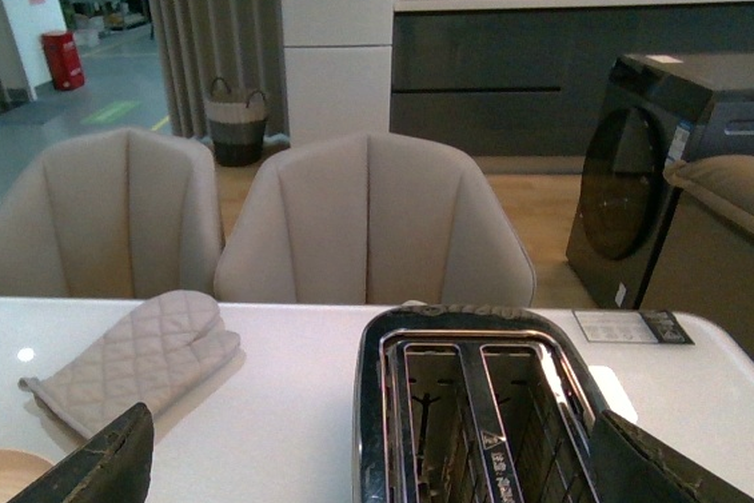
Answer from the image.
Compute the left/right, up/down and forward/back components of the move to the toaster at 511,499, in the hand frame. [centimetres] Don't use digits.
Nine centimetres to the right, fifteen centimetres down and eleven centimetres forward.
